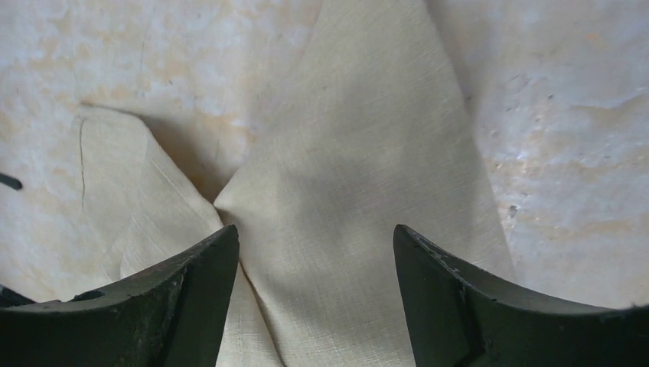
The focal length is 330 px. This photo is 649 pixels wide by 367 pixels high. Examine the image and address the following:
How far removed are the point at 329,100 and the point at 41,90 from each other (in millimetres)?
258

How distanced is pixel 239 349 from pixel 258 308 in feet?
0.077

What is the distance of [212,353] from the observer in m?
0.112

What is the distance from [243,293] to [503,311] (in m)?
0.156

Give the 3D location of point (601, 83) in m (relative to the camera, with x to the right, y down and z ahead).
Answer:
(0.124, -0.046, 0.146)

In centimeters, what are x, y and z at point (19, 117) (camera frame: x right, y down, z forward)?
(-27.3, -6.1, 29.2)

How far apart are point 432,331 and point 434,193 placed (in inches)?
3.64

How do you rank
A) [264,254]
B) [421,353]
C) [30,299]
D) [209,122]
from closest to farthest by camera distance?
[421,353], [264,254], [209,122], [30,299]

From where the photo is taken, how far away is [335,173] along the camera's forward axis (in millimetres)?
181

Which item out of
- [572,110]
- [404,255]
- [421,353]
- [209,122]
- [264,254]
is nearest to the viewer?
[421,353]

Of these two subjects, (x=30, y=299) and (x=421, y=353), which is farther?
(x=30, y=299)

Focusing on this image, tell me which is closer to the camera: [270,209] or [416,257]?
[416,257]

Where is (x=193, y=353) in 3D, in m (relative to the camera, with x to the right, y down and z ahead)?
(-0.038, 0.049, 0.095)

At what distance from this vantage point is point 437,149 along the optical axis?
173 millimetres

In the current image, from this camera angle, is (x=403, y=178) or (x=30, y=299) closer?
(x=403, y=178)

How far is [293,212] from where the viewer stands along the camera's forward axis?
186mm

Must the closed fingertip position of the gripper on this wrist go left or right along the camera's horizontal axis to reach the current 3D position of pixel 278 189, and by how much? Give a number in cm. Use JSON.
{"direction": "left", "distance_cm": 2.2}

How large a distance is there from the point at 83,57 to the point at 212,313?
0.795ft

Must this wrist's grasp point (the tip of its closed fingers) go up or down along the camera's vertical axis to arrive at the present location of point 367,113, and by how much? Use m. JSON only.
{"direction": "up", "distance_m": 0.059}

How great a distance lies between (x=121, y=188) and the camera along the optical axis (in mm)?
273

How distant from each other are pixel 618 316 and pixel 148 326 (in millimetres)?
82

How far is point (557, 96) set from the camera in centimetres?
15.3

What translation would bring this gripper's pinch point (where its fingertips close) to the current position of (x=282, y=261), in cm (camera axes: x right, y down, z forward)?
(-2.0, 2.3, 3.9)

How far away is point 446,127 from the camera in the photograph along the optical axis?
0.170 metres

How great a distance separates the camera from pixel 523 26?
0.150m

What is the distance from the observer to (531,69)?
0.154m

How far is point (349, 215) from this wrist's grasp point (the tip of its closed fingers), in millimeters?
39
